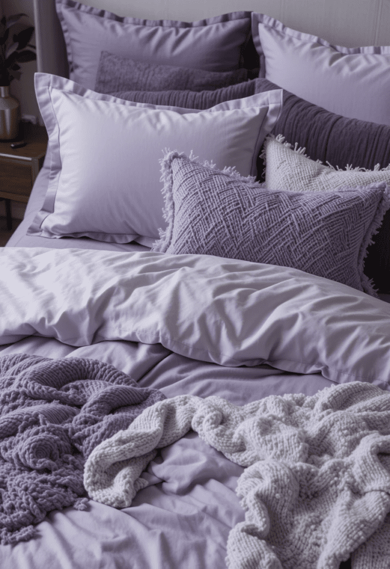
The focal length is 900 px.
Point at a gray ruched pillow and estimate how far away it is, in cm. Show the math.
Position in the image: (193, 96)
Opposite edges: (109, 94), (263, 91)
Size in pixels = √((263 − 109)² + (94 − 91)²) = 154 px
True size ≈ 48.1 cm
Distance from the camera = focal length × true size / size in pixels = 900 × 48.1 / 154 = 281.1 cm
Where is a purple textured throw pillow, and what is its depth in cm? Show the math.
Position in the image: (158, 76)
Opposite edges: (98, 73), (246, 79)
Size in pixels = √((246 − 98)² + (79 − 73)²) = 148 px
True size ≈ 48.2 cm
Distance from the camera = focal length × true size / size in pixels = 900 × 48.2 / 148 = 293.1 cm
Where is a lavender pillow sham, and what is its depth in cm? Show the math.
Position in the image: (131, 155)
Opposite edges: (49, 179), (278, 113)
Size in pixels = √((278 − 49)² + (179 − 113)²) = 238 px
True size ≈ 70.6 cm
Distance from the camera = focal length × true size / size in pixels = 900 × 70.6 / 238 = 267.0 cm
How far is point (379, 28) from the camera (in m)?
2.96
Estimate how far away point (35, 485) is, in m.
1.82
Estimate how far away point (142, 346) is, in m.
2.17
